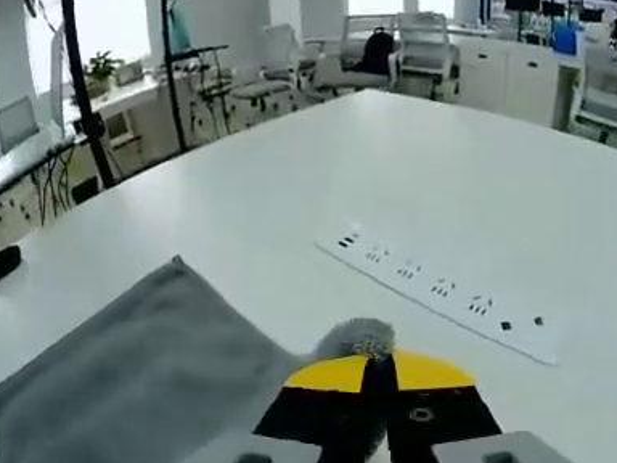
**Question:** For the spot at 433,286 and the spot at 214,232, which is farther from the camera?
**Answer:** spot at 214,232

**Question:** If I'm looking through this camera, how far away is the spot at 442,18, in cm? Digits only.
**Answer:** 212.0

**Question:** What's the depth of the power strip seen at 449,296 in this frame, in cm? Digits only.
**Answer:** 29.9

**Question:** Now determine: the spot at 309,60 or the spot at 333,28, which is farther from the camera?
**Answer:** spot at 333,28

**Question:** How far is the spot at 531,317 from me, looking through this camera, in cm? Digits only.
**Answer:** 25.5

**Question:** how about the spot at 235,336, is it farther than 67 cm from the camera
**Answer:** Nope

